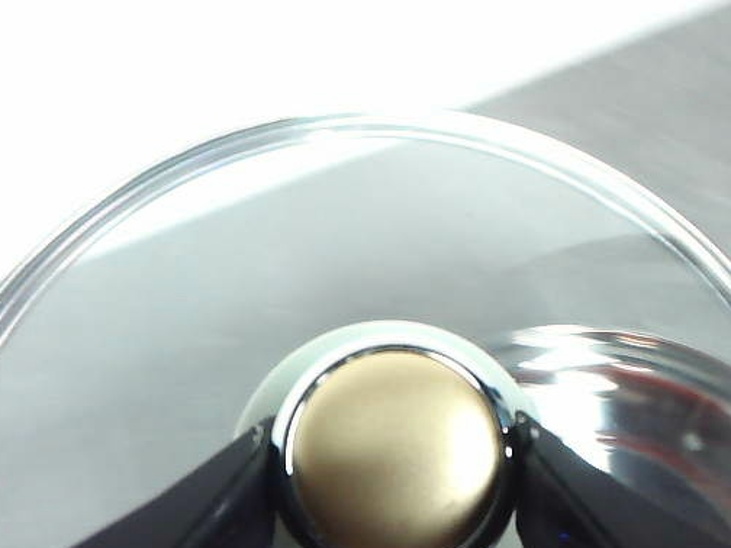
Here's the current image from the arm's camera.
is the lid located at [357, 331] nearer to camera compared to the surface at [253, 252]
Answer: yes
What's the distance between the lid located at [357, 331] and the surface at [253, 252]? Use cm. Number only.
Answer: 56.2
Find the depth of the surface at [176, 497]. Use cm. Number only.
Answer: 9.5
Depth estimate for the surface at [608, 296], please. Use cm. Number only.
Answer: 54.5
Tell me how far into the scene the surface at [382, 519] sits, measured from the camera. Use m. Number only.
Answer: 0.104
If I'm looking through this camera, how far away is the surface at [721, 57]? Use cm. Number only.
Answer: 72.2
